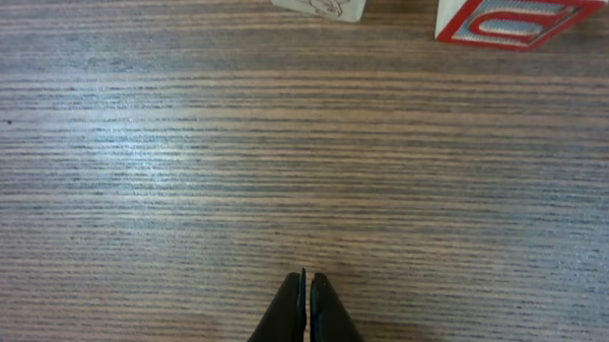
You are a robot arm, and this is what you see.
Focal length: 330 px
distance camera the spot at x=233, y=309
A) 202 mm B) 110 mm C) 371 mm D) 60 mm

B

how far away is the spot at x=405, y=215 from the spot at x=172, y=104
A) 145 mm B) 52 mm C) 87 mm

C

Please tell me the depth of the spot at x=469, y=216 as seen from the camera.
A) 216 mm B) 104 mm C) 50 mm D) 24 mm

B

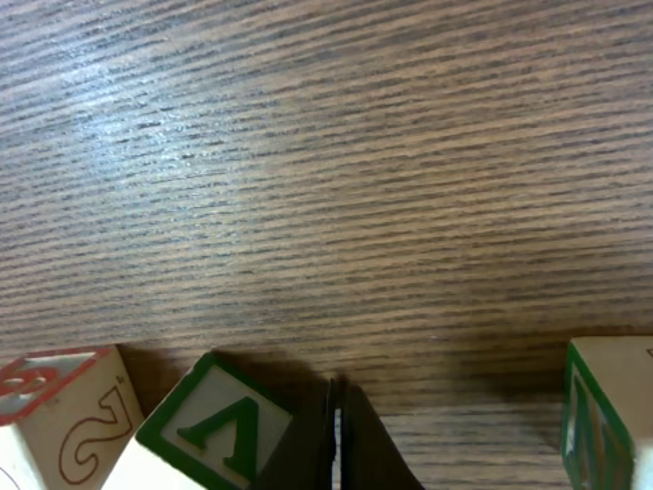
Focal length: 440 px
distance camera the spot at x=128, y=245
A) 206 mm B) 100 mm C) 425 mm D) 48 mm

B

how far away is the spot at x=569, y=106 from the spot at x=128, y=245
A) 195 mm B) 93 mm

B

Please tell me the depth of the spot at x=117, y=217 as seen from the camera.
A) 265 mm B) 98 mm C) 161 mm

B

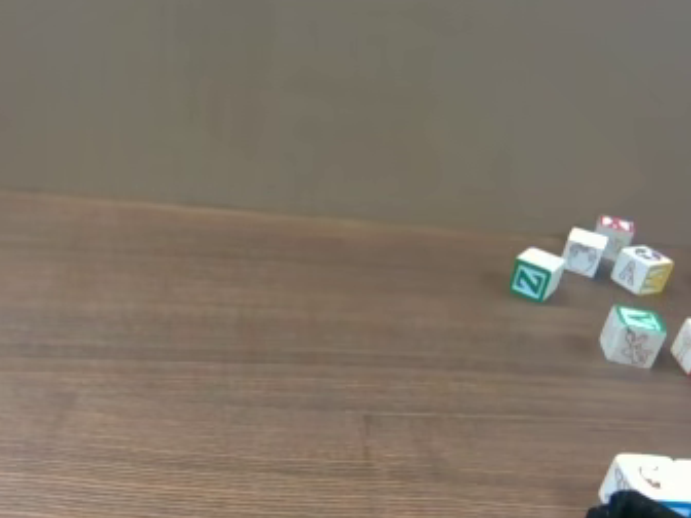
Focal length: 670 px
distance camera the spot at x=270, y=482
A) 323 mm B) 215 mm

A

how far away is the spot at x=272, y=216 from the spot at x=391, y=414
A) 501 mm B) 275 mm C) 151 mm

B

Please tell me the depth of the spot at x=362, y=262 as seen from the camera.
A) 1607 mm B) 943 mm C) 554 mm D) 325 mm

C

